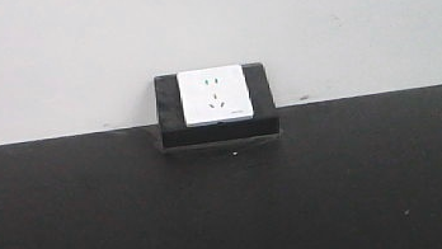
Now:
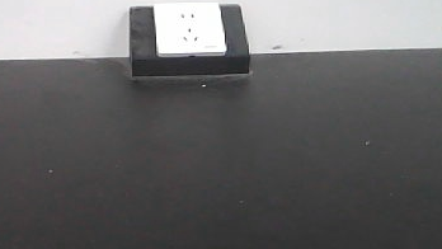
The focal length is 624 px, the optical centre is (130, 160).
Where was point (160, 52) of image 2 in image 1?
[188, 122]
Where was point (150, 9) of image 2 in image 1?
[174, 78]
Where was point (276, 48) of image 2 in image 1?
[303, 99]
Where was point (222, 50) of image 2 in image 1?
[249, 113]
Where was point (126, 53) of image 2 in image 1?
[154, 122]
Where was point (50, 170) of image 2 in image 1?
out of view
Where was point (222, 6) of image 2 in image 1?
[245, 67]
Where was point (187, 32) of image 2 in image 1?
[212, 98]
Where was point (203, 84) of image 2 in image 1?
[234, 151]
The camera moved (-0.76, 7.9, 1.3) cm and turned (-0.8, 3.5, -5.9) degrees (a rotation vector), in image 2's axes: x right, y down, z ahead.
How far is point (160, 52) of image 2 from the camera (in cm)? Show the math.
Match in image 1: (188, 122)
Lens distortion: small
Without the rotation = (188, 122) rotated by (0.8, -3.5, 5.9) degrees = (154, 118)
Disparity in y = 118 − 52 = 66 px
Pixels from centre = 118 − 160 = -42 px
Depth = (focal length × move down − pixels from centre × move ahead) ÷ disparity = (624 × 7.9 − (-42) × 1.3) ÷ 66 = (4929.6 − (-54.6)) ÷ 66 = 4984.2 ÷ 66 = 75.5 cm
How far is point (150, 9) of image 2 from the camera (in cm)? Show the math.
Match in image 1: (174, 78)
Lens distortion: small
Without the rotation = (174, 78) rotated by (0.8, -3.5, 5.9) degrees = (145, 72)
Disparity in y = 72 − 9 = 63 px
Pixels from centre = 72 − 160 = -88 px
Depth = (focal length × move down − pixels from centre × move ahead) ÷ disparity = (624 × 7.9 − (-88) × 1.3) ÷ 63 = (4929.6 − (-114.4)) ÷ 63 = 5044 ÷ 63 = 80.1 cm
